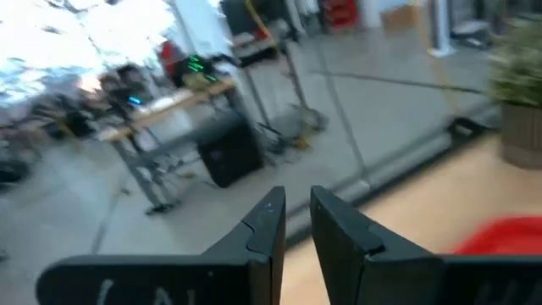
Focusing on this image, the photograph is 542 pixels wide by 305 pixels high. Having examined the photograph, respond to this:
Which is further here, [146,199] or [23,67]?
[23,67]

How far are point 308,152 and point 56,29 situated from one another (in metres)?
3.414

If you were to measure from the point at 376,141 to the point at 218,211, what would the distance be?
1.499 meters

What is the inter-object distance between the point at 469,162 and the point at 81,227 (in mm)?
3358

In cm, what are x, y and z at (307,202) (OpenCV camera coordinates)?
(25.2, 34.9, 200.8)

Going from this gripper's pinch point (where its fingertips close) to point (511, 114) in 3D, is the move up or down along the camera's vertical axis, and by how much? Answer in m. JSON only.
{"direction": "up", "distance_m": 0.084}

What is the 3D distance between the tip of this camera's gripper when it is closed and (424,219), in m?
0.427

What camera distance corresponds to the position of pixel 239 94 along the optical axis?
108.90 inches

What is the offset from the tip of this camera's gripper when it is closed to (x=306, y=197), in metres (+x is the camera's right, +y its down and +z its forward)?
(0.237, 0.302, 1.959)

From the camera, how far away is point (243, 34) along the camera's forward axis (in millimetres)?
2744

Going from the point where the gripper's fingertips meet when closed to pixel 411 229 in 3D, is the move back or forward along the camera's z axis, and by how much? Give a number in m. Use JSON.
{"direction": "forward", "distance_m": 0.336}

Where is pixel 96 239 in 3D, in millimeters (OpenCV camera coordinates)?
(-1629, 774, 2495)

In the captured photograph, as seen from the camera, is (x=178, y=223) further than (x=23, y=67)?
No

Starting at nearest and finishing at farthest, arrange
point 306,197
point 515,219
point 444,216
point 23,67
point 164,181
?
point 515,219 → point 444,216 → point 306,197 → point 164,181 → point 23,67

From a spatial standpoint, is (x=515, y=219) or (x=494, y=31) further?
(x=494, y=31)

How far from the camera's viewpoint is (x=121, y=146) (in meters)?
2.438

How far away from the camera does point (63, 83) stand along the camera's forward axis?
363.8 cm

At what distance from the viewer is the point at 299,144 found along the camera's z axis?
2829 mm

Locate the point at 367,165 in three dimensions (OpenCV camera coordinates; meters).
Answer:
(0.744, 0.083, 2.154)

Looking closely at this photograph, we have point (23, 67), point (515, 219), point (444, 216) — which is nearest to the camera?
point (515, 219)

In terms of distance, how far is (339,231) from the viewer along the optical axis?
7.2 centimetres

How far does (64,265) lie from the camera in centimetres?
3.5

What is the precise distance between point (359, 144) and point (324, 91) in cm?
176.6

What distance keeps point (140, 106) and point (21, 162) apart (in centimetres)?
333.2

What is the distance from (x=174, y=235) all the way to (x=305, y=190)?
1.113m

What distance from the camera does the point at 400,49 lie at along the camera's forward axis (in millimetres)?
4554

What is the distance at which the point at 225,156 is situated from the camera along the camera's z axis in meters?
2.533
